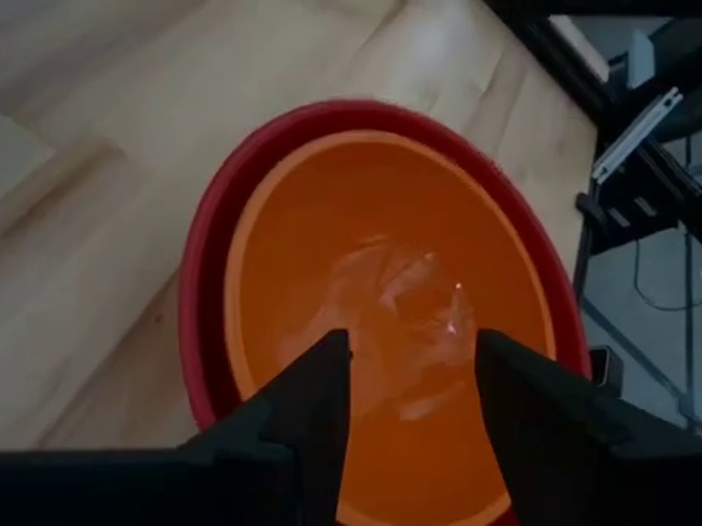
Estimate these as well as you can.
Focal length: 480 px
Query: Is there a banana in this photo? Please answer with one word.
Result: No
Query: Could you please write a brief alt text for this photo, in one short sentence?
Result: An orange bowl nested in a red bowl on a wooden surface, seen past dark gripper fingers.
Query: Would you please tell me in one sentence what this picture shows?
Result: Two dark gripper fingers reach over an orange bowl sitting inside a red one on a light wooden surface, with dark equipment in the upper right.
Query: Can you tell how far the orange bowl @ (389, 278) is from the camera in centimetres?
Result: 32.1 cm.
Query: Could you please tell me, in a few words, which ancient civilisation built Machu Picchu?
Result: The Inca civilisation
